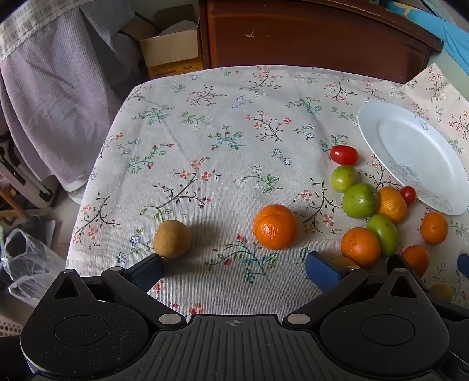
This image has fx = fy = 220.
**On the image's horizontal axis, does the lone orange at (275, 226) fall left or right of the brown kiwi-like fruit at (172, 239)?**
right

**Is the width of the brown kiwi-like fruit at (172, 239) over 1.2 cm? Write 1 for yes and 0 for no.**
1

